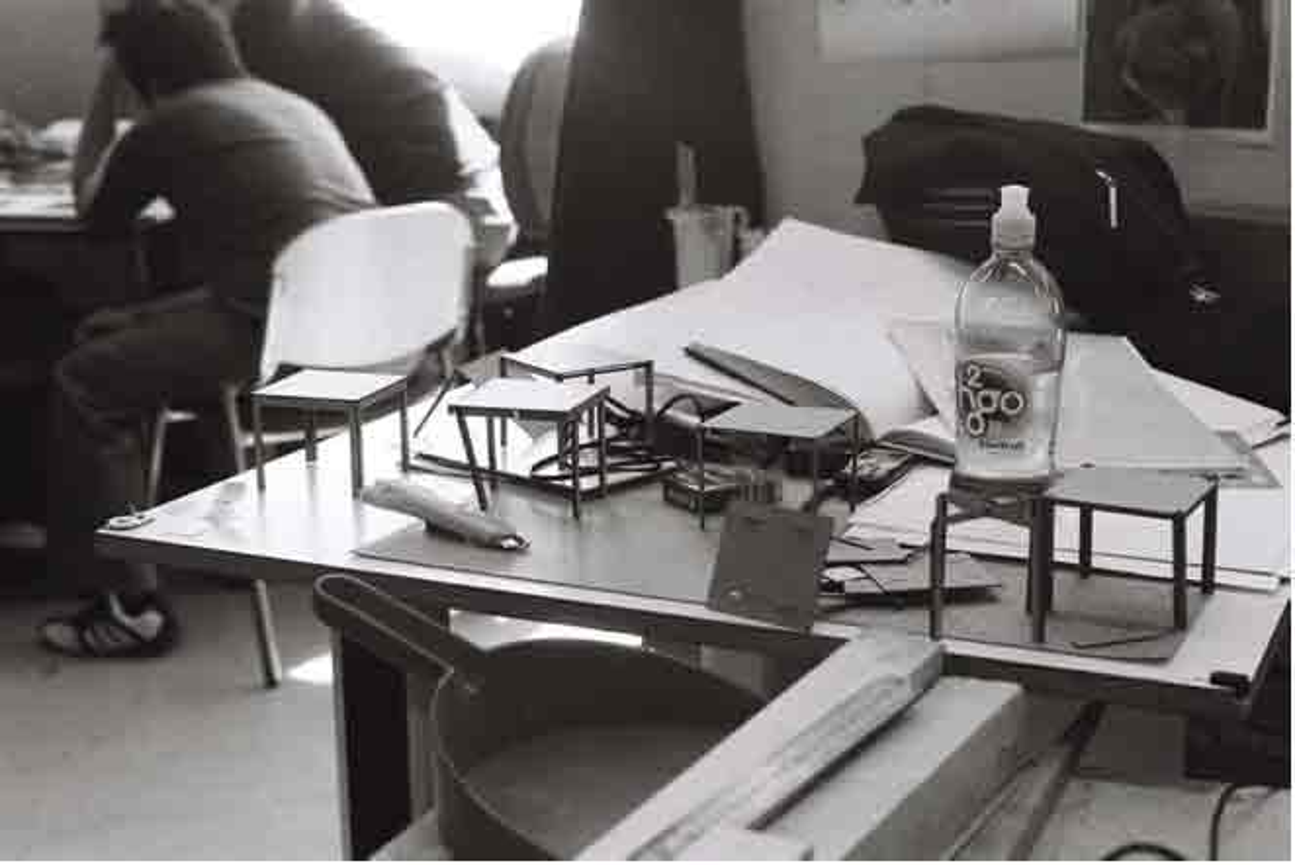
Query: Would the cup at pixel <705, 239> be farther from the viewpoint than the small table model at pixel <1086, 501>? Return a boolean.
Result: true
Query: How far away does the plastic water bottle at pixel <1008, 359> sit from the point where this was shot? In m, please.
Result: That's 2.26 meters.
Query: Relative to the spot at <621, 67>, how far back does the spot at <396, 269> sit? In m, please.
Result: 0.86 meters behind.
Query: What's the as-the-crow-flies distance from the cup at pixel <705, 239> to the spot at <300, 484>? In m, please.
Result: My estimate is 0.82 meters.
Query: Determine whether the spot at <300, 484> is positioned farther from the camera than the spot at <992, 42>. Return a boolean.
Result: false
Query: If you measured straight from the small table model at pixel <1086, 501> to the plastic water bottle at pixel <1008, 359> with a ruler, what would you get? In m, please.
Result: I get 0.23 meters.
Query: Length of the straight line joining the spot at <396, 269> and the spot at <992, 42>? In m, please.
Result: About 1.28 meters apart.
